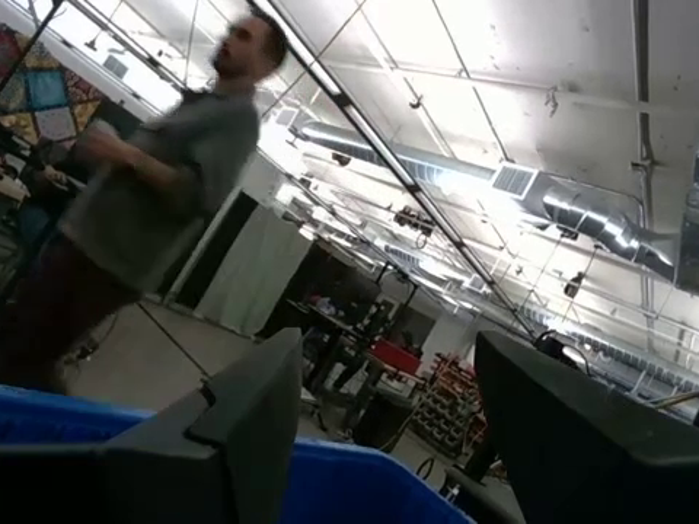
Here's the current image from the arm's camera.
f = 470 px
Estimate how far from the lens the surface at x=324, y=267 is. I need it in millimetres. roughly 5268 mm
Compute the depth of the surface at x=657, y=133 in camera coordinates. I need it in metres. roughly 2.807 m
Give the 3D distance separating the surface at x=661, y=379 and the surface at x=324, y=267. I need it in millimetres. roughly 3706 mm
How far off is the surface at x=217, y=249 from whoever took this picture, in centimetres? roughly 510.2 cm
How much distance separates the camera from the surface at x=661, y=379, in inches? roughly 189.2 in
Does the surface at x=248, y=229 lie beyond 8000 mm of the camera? no
